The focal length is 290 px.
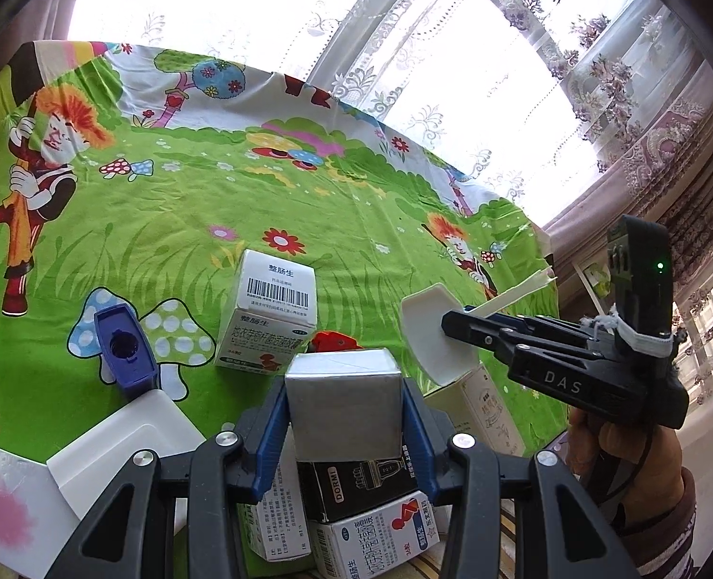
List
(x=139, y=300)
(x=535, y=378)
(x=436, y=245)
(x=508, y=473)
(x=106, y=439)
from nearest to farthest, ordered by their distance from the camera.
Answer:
(x=508, y=473) < (x=106, y=439) < (x=535, y=378) < (x=139, y=300) < (x=436, y=245)

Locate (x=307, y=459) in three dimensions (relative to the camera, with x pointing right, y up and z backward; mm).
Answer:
(-20, -70, -105)

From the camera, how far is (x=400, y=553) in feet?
0.362

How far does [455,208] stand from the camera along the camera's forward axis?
1.930 feet

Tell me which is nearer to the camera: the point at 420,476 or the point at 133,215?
the point at 420,476

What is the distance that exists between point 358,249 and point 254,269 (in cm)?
19.3

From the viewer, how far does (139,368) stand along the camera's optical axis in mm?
114

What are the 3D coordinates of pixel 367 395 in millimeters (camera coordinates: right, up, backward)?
(4, -39, -104)

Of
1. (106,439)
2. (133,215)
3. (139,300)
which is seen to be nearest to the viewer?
(106,439)

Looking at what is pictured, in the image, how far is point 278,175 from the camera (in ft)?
1.087

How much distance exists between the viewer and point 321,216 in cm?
32.1

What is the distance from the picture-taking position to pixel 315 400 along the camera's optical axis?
10.3 centimetres

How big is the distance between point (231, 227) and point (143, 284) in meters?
0.098

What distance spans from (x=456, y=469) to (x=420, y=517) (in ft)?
0.339

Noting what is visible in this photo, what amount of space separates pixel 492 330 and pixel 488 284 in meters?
0.329

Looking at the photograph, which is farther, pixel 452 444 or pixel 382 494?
pixel 382 494

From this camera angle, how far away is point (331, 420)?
104mm

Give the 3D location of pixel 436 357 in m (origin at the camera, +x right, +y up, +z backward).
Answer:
(0.055, -0.046, -0.194)

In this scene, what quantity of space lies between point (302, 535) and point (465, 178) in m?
0.756

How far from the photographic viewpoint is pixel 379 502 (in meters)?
0.127

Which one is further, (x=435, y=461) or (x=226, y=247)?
(x=226, y=247)

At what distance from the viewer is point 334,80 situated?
0.502 m

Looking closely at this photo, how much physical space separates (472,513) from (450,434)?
0.108 feet
